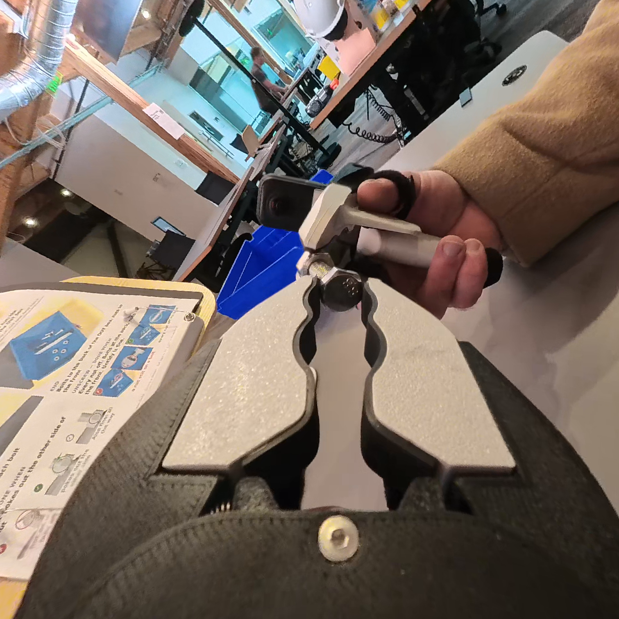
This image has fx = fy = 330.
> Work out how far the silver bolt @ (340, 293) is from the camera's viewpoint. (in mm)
128 millimeters
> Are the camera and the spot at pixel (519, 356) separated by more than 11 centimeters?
yes
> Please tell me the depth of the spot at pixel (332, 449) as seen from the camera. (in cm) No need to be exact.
36 centimeters
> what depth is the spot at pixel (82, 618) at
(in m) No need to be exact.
0.04 meters
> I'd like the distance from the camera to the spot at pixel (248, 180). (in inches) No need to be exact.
119 inches
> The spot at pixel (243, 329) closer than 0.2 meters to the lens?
yes
